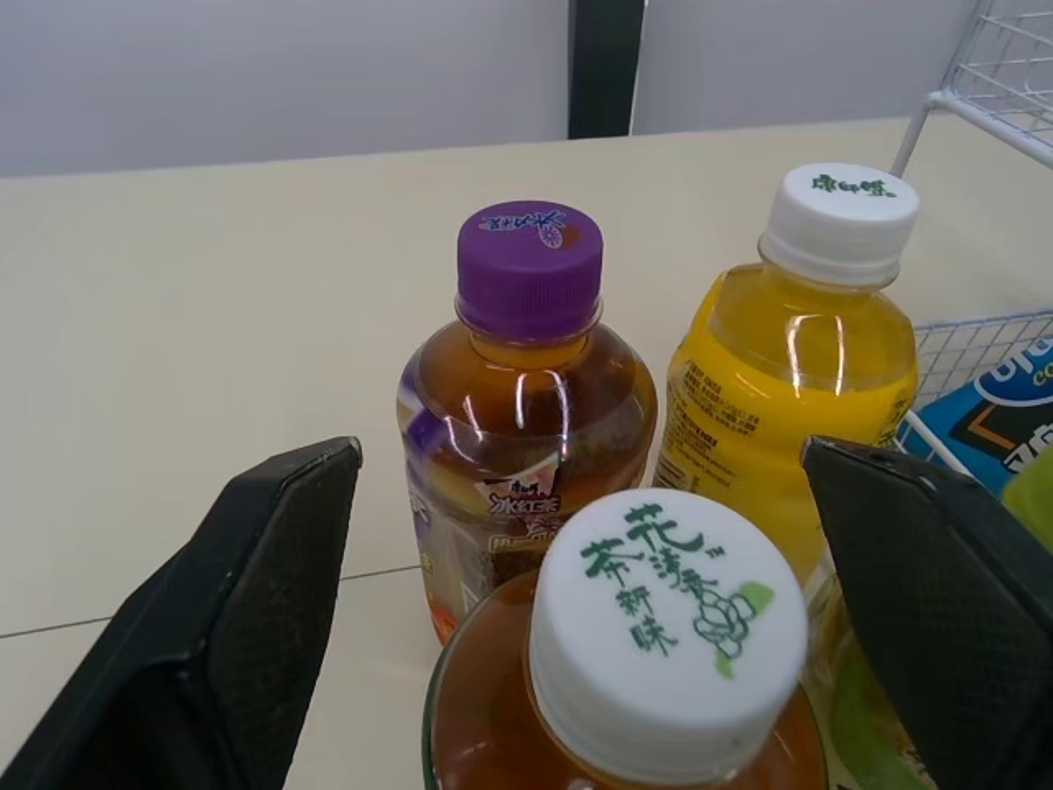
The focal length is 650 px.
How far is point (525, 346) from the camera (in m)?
0.131
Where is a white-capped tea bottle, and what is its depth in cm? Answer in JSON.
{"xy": [667, 636], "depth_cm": 6.3}
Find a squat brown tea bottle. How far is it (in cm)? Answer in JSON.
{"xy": [527, 397], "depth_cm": 13.9}
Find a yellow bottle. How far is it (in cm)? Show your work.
Position in the image: (805, 371)
Edge pixels: (706, 296), (904, 413)
Apparent size = √((904 - 706)² + (413 - 296)²) = 230 px
Physical size ≈ 5.4 cm
Depth = focal length × physical size / apparent size = 650 × 5.4 / 230 = 15.3 cm
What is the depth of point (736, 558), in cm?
6.9
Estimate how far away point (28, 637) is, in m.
0.232
